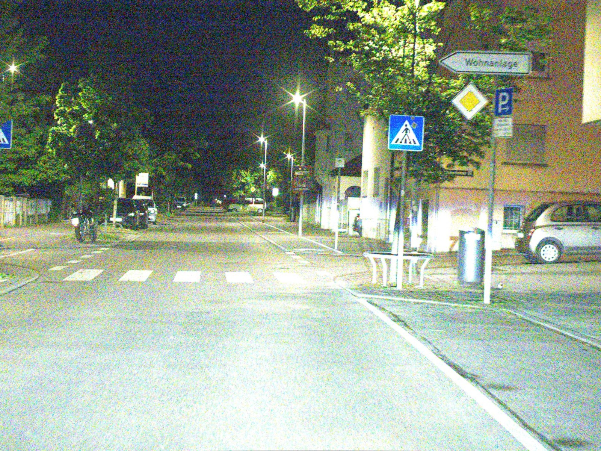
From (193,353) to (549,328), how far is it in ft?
18.0

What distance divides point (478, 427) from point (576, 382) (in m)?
2.81

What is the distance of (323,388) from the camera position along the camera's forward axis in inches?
412

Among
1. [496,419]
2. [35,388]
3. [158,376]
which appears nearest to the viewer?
[496,419]

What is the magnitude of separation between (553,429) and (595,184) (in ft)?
103

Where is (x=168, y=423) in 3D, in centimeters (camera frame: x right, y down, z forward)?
(-90, 134, 878)

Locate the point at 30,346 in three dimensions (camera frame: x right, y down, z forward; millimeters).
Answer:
(-2735, 1218, 13033)

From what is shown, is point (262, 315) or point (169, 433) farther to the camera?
point (262, 315)

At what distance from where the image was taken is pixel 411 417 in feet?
30.6

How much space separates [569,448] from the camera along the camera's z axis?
26.7 ft

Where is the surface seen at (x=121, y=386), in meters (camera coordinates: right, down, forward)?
(-1.47, 1.30, 10.53)

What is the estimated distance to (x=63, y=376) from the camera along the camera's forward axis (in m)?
11.0

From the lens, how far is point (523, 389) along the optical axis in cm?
1072

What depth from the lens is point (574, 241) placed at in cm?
3071

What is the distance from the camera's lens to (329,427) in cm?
875

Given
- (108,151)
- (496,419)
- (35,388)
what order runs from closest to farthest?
(496,419) < (35,388) < (108,151)

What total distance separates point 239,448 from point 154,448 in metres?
0.54

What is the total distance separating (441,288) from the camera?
74.2 feet

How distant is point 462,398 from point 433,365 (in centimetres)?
218

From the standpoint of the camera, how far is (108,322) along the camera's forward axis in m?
15.8

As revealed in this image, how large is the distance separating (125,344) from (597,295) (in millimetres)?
10495

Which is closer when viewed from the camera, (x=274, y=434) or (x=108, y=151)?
(x=274, y=434)

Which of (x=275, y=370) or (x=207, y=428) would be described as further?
(x=275, y=370)
